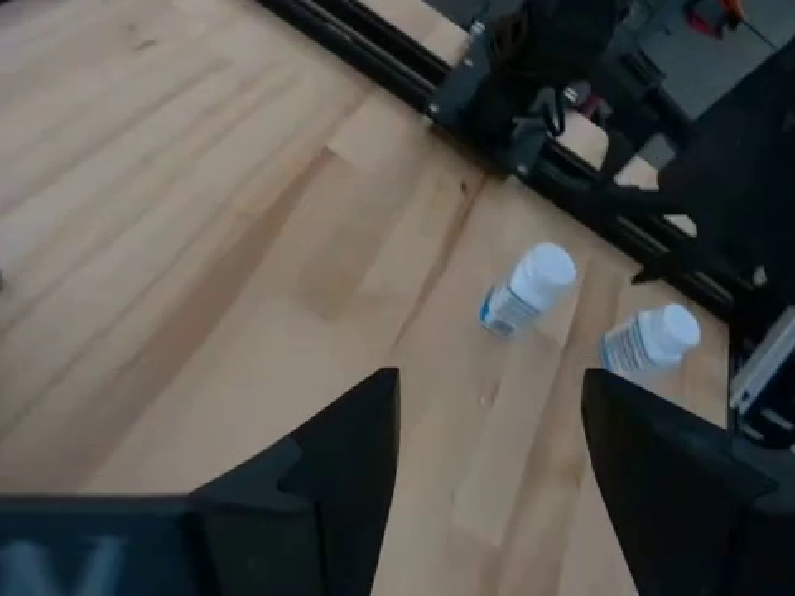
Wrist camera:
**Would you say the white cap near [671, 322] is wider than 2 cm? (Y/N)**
Y

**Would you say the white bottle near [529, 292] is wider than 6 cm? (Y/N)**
N

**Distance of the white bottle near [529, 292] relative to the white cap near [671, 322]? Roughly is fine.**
About 12 cm.

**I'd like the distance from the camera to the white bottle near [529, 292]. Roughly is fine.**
The white bottle near [529, 292] sits about 41 cm away.

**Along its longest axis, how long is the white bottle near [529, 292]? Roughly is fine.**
It measures roughly 9 cm.

